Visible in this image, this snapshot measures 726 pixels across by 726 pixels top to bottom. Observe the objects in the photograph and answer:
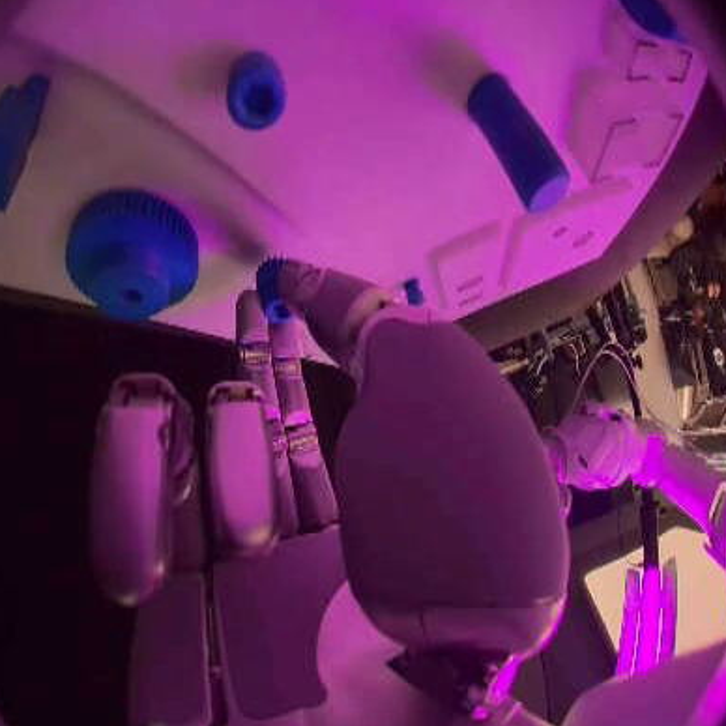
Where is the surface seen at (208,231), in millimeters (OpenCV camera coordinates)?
(-67, -48, 93)

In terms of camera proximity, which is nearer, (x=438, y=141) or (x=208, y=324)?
(x=438, y=141)

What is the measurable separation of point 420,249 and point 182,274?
0.135 meters

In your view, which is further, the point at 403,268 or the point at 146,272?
the point at 403,268

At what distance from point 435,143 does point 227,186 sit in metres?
0.079

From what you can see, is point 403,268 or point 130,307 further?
point 403,268

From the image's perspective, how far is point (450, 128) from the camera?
75 mm

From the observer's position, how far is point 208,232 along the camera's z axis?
0.094 meters

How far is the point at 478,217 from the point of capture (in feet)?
0.453

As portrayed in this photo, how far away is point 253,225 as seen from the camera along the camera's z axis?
0.101m

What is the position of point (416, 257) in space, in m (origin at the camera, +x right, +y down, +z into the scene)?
(0.036, -0.057, 0.164)

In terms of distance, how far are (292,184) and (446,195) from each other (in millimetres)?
75

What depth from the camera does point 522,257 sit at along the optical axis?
0.188 m

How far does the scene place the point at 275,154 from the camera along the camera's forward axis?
68mm

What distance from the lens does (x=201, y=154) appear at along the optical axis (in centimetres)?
6.3

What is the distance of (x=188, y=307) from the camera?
0.429 feet

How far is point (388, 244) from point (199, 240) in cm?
10.2
